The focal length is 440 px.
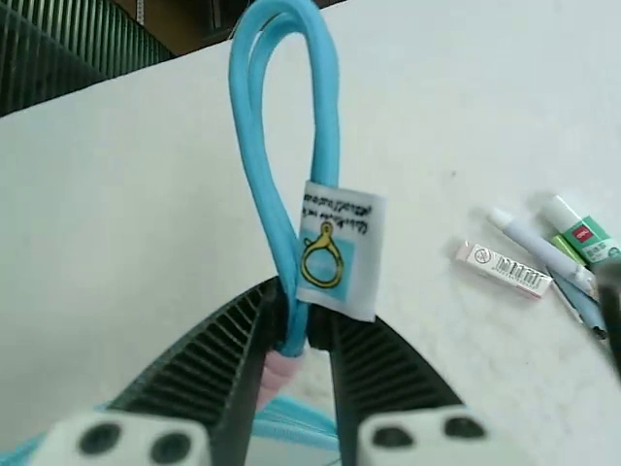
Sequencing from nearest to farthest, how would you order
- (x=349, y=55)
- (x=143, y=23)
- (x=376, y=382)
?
(x=376, y=382)
(x=349, y=55)
(x=143, y=23)

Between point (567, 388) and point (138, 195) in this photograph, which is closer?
point (567, 388)

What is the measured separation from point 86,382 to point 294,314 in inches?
17.32

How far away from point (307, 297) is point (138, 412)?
5.3cm

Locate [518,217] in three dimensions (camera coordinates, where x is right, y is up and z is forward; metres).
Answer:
(0.169, 0.013, 0.372)

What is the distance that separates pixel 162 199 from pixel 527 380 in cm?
41.0

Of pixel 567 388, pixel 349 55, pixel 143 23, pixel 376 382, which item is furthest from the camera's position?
pixel 143 23

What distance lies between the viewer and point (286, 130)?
47.4 centimetres

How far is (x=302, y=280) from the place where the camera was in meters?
0.123

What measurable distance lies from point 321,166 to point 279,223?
0.084 feet

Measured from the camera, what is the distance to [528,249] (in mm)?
348

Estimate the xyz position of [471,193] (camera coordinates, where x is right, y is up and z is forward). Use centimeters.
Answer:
(13.5, 3.6, 39.1)

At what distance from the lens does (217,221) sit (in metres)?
0.473

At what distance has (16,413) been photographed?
0.493 m

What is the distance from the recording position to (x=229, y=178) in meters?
0.484

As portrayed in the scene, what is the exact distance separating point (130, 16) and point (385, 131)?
143.4 cm

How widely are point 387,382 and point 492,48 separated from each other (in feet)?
1.372

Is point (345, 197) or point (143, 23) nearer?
point (345, 197)

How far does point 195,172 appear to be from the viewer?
1.644ft

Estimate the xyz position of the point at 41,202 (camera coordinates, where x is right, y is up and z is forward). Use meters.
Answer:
(-0.362, 0.040, 0.570)

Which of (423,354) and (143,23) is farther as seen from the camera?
(143,23)

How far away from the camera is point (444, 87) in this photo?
1.402 ft

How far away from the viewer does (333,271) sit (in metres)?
0.114
